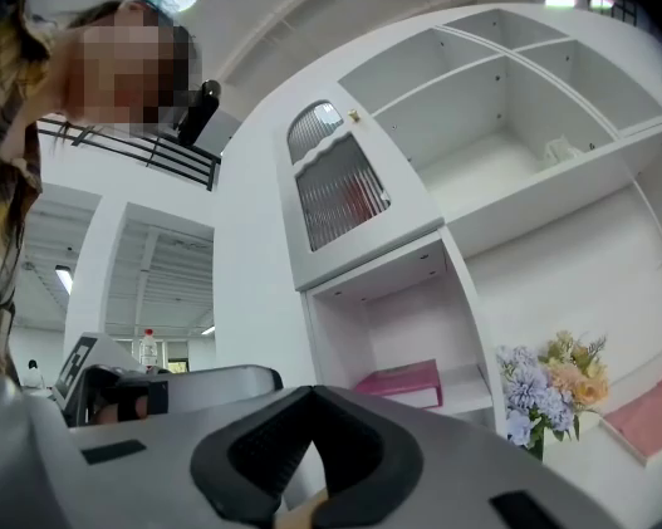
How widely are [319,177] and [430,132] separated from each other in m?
0.316

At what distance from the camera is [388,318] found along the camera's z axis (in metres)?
0.502

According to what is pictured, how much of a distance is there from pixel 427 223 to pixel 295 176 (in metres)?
0.359

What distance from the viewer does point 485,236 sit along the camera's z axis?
32.5 cm

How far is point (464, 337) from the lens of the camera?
1.253ft

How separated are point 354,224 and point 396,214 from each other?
80mm

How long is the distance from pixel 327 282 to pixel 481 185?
0.484m

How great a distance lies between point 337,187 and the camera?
1.292 ft

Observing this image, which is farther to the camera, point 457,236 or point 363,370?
point 363,370

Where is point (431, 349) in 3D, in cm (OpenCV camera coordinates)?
(25.5, 20.7, 41.9)

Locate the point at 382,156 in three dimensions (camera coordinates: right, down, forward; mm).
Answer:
(96, -201, 330)

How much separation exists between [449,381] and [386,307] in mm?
253

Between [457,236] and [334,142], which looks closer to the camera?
[457,236]

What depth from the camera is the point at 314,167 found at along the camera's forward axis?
0.455 metres

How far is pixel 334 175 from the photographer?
407mm

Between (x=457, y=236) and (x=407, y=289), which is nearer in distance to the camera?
(x=457, y=236)

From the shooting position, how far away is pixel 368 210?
333mm

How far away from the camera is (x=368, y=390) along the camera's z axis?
0.944 feet

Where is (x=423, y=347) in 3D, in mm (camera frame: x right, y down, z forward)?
(239, 205, 431)

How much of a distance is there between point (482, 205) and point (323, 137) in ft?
1.316

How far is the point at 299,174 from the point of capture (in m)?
0.474
